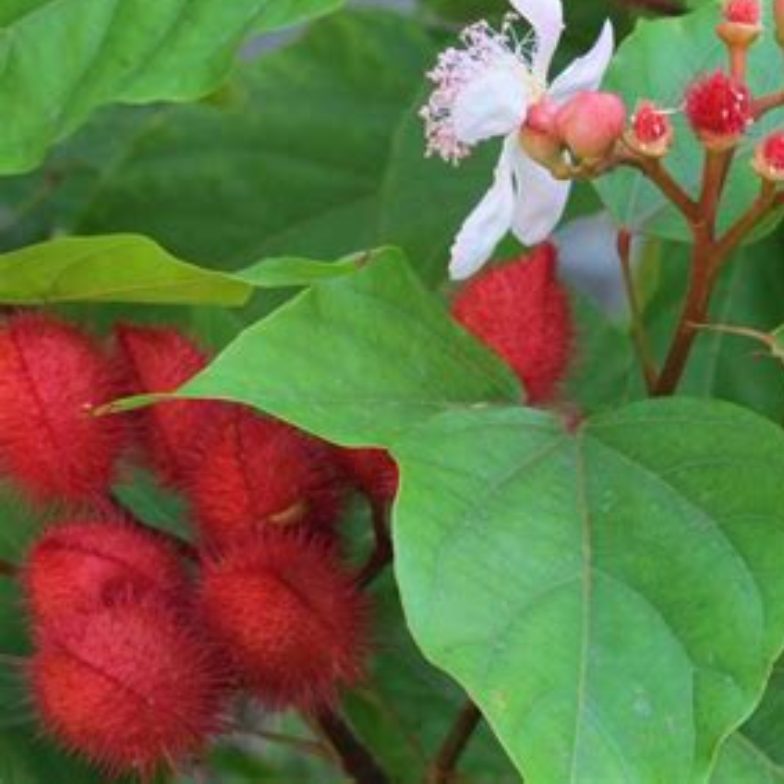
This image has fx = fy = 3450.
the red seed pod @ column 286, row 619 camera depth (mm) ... 534
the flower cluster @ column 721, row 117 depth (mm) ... 504
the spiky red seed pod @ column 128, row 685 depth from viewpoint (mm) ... 529
